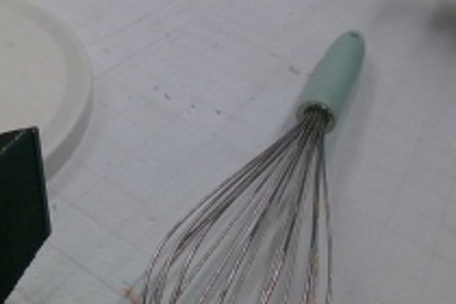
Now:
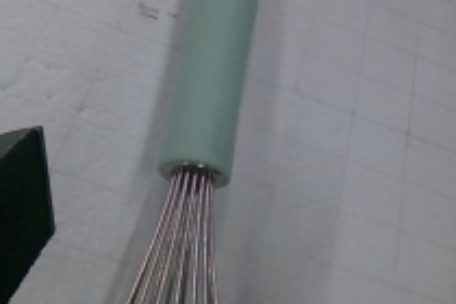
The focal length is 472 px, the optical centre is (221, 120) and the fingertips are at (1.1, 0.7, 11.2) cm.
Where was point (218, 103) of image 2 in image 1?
[334, 89]
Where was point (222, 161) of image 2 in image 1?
[335, 111]
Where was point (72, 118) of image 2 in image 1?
[247, 101]
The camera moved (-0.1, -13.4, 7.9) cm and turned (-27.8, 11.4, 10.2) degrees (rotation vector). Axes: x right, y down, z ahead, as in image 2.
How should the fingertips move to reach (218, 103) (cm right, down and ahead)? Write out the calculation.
Match in image 1: (334, 89)
Lens distortion: small
Corrected for the turn = (334, 89) rotated by (27.8, -11.4, -10.2) degrees = (217, -180)
Parallax in y = -180 − 103 = -283 px
Pixels from centre = -180 − 120 = -300 px
Depth = (focal length × move down − pixels from centre × move ahead) / parallax = (472 × (-13.4) − (-300) × 7.9) / (-283) = (-6324.8 − (-2370)) / (-283) = -3954.8 / (-283) = 14.0 cm
Right of the camera = (x − centre x) × depth / focal length = (218 − 221) × 14.0 / 472 = -0.1 cm
Down from the camera = (y − centre y) × depth / focal length = (103 − 120) × 14.0 / 472 = -0.5 cm
From the fingertips = (right, down, depth) − fingertips = (-0.1, -0.5, 14.0) − (1.1, 0.7, 11.2) = (-1.2, -1.2, 2.8) cm
Would the fingertips close on that exact spot? no
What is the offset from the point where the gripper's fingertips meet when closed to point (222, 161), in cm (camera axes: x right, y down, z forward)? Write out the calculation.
Match in image 1: (335, 111)
Lens distortion: small
Corrected for the turn = (335, 111) rotated by (27.8, -11.4, -10.2) degrees = (221, -151)
Parallax in y = -151 − 161 = -312 px
Pixels from centre = -151 − 120 = -271 px
Depth = (focal length × move down − pixels from centre × move ahead) / parallax = (472 × (-13.4) − (-271) × 7.9) / (-312) = (-6324.8 − (-2140.9)) / (-312) = -4183.9 / (-312) = 13.4 cm
Right of the camera = (x − centre x) × depth / focal length = (222 − 221) × 13.4 / 472 = 0.0 cm
Down from the camera = (y − centre y) × depth / focal length = (161 − 120) × 13.4 / 472 = 1.2 cm
From the fingertips = (right, down, depth) − fingertips = (0.0, 1.2, 13.4) − (1.1, 0.7, 11.2) = (-1.1, 0.5, 2.2) cm
Would the fingertips close on that exact spot? no
